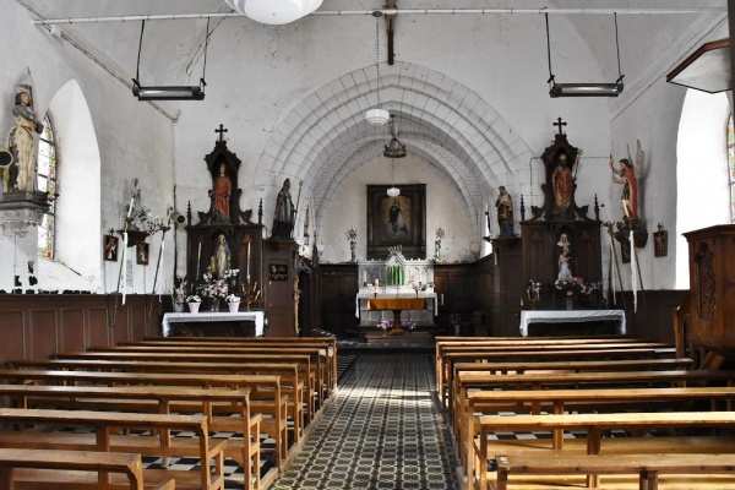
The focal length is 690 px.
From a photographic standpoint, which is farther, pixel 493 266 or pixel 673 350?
pixel 493 266

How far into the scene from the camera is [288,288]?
15266 millimetres

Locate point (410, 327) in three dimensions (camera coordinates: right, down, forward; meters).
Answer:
(1.24, 2.36, 19.72)

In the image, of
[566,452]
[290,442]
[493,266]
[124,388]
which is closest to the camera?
[566,452]

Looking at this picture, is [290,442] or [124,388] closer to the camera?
[124,388]

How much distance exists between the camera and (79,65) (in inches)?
430

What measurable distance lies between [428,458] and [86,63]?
8638mm

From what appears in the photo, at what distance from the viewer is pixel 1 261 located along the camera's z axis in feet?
27.7

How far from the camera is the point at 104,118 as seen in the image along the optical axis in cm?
1180

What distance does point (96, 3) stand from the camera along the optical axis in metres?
11.0

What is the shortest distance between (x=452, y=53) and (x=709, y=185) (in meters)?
6.46

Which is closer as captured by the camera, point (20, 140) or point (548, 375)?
point (548, 375)

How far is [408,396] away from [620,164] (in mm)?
6480

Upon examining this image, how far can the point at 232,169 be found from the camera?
1511 cm

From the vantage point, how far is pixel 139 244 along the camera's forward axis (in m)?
12.8

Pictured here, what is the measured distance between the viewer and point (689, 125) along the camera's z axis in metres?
11.2

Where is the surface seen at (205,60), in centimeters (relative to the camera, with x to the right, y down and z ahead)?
(-338, -384, 1441)

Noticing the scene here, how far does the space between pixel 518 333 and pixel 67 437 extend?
11.7 metres

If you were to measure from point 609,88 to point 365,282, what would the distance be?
499 inches

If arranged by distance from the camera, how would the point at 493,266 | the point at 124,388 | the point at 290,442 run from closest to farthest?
the point at 124,388 → the point at 290,442 → the point at 493,266

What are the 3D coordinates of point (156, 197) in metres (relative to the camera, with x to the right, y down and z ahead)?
(-4.31, -0.96, 14.12)

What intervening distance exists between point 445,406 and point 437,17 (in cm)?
979

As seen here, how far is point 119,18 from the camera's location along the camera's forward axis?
9164mm
